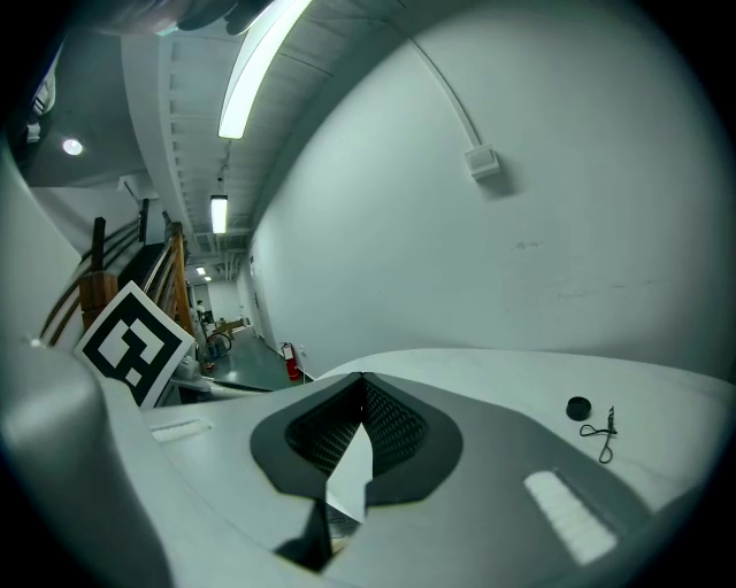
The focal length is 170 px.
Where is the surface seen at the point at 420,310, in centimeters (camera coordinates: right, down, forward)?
(20.5, 6.9, 65.9)

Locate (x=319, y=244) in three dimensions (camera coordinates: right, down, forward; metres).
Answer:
(-0.316, -0.322, 1.101)

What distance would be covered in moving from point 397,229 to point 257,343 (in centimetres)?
389.9

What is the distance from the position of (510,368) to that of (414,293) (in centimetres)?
40.9

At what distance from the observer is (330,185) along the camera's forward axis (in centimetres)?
91.3

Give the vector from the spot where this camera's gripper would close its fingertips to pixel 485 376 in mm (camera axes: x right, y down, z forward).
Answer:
(311, 161, 268)

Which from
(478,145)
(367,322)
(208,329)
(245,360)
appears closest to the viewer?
(478,145)

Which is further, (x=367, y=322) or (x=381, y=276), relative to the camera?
(x=367, y=322)

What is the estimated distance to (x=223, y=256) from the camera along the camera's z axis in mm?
3359

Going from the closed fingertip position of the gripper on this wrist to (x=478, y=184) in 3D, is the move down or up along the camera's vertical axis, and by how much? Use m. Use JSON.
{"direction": "up", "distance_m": 0.380}

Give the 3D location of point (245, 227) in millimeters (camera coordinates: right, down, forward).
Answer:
(-2251, -1206, 2742)

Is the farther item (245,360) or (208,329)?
(208,329)

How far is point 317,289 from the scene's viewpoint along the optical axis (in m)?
1.208

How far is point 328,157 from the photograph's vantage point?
88.8 cm

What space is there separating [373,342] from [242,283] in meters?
4.195

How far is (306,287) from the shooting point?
1.342 meters

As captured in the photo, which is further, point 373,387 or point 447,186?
point 447,186

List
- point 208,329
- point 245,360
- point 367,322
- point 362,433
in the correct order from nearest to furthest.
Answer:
1. point 362,433
2. point 367,322
3. point 245,360
4. point 208,329

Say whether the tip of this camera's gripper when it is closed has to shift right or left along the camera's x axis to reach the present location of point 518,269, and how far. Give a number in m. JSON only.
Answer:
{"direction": "right", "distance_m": 0.432}

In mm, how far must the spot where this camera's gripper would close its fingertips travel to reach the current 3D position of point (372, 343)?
820

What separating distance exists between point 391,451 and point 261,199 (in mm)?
2817

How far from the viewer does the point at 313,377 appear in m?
1.620

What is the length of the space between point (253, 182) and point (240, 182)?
0.536 feet

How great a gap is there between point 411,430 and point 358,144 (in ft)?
3.373

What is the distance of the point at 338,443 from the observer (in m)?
0.081

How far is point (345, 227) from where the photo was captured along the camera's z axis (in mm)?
885

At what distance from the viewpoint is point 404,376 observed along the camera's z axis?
1.549 feet
